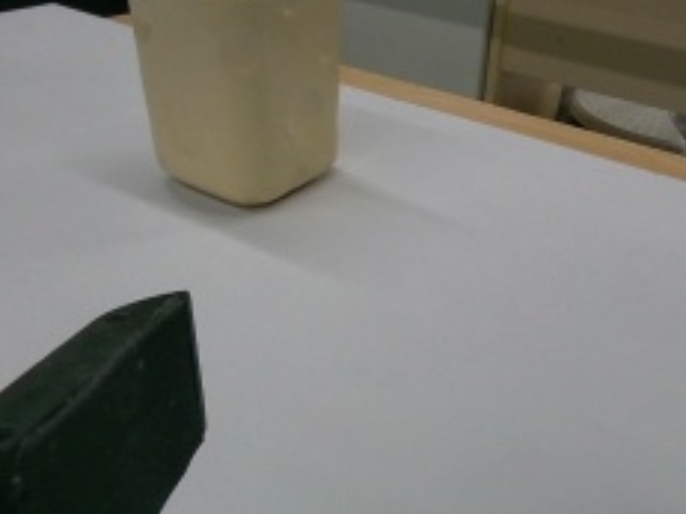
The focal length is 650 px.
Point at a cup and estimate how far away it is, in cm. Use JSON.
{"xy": [236, 22], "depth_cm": 28.3}
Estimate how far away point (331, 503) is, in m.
0.200
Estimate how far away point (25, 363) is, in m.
0.237
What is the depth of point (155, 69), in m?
0.315
